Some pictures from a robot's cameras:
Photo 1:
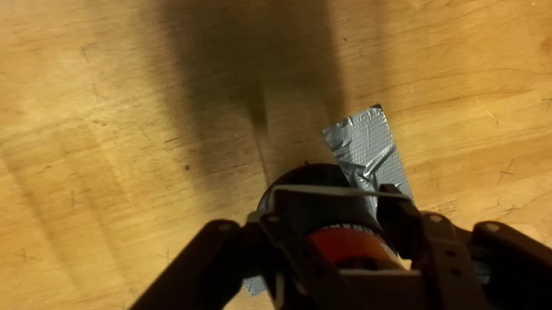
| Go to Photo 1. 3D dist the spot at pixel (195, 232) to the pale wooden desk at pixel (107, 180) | 7.8 cm |
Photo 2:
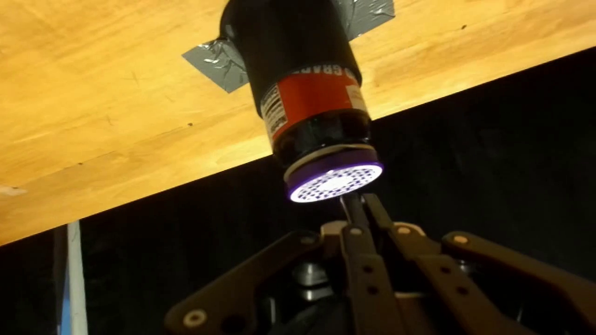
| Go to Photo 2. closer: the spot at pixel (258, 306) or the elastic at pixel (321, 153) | The spot at pixel (258, 306) |
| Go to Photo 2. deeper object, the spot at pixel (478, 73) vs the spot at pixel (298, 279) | The spot at pixel (478, 73) |
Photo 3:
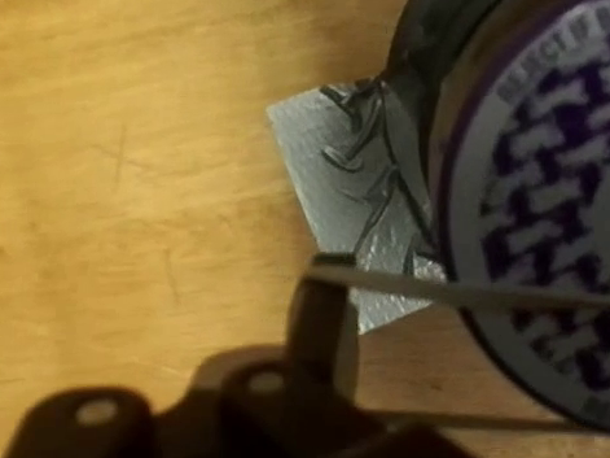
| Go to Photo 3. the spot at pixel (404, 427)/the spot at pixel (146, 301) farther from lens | The spot at pixel (146, 301) |
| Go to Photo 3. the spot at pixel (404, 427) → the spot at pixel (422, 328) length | 17.3 cm |
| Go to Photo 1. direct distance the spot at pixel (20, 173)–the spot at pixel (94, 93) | 8.4 cm |
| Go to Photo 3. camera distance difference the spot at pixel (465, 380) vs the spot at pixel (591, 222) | 14.9 cm |
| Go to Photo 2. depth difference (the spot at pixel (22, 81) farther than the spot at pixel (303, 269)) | 13.2 cm |
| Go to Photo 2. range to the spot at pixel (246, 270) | 10.4 cm |
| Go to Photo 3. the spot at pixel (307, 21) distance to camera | 25.5 cm |
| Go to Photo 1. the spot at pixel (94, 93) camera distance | 21.6 cm |
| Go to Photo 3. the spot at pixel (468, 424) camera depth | 27.8 cm |
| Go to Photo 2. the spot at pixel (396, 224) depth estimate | 13.5 cm |
